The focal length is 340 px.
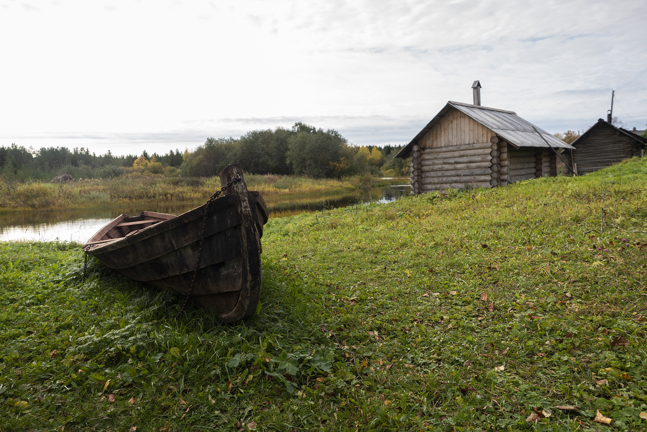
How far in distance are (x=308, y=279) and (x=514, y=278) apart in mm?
3266

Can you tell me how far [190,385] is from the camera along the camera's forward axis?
3146mm

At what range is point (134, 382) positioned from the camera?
3.16m

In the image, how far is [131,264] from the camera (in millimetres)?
4484

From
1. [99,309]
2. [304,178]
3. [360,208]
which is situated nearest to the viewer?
[99,309]

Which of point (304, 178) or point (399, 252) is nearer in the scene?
point (399, 252)

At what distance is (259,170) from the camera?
46.3 m

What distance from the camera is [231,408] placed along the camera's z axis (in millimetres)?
2918

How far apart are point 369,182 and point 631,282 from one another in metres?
37.2

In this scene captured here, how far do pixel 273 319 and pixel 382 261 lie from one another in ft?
10.3

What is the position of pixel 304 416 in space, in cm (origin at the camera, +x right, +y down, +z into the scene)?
(-16, 167, 285)

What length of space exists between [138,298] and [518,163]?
1585 cm

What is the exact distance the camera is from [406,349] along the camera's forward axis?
150 inches

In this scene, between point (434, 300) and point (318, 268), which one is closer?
point (434, 300)

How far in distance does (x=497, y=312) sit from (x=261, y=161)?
4359 centimetres

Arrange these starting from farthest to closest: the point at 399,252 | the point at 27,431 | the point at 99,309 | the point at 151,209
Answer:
the point at 151,209
the point at 399,252
the point at 99,309
the point at 27,431

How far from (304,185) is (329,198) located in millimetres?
6998

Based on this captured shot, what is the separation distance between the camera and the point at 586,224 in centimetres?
681

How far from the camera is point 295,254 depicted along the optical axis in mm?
8086

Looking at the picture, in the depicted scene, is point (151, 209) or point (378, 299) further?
point (151, 209)

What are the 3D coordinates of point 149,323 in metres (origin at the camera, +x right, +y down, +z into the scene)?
(-1.95, 1.20, 3.84)

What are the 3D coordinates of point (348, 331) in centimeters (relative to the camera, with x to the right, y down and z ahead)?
(31, 140, 418)

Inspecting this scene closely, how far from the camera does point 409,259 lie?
21.9 ft
